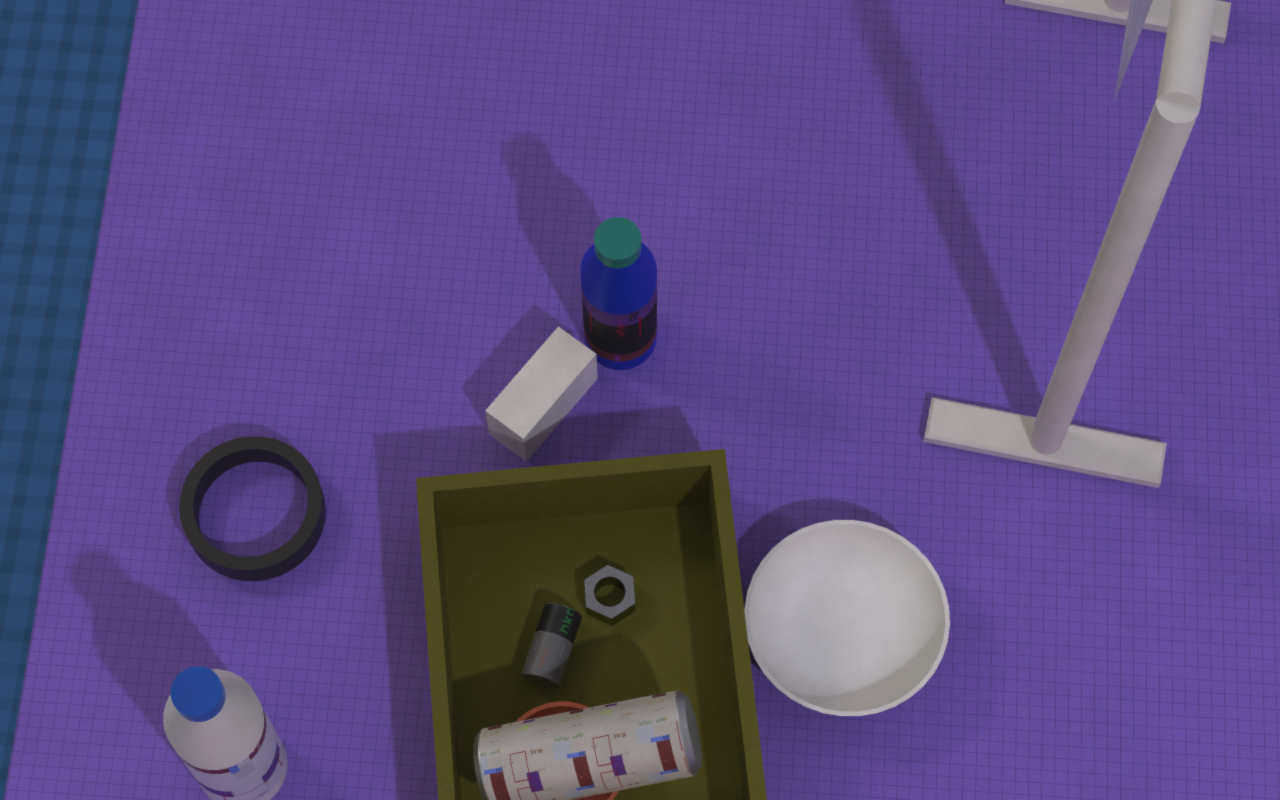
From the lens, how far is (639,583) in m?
1.67

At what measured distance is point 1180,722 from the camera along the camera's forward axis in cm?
163.7

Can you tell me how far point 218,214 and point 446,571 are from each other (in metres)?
0.32

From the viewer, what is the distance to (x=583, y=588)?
1.67 meters

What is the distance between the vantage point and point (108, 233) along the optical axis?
177.5cm

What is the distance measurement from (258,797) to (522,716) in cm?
17.5

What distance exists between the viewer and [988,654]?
5.430 feet

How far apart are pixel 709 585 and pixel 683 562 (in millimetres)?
23

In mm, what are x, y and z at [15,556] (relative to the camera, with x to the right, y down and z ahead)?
(-638, 160, 2579)

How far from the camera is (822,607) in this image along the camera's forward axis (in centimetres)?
166.4

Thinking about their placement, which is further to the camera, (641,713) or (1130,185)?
(641,713)

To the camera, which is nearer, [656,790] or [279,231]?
[656,790]

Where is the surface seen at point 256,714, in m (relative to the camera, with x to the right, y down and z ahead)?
(-0.230, 0.188, 1.512)

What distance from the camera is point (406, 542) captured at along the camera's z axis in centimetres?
168.7

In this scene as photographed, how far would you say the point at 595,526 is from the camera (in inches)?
66.42

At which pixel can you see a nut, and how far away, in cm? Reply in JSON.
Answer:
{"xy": [602, 580], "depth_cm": 165.9}

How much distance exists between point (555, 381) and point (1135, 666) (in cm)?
42.5

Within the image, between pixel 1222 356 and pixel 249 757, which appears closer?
pixel 249 757

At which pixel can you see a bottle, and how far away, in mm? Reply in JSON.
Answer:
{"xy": [619, 296], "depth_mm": 1627}
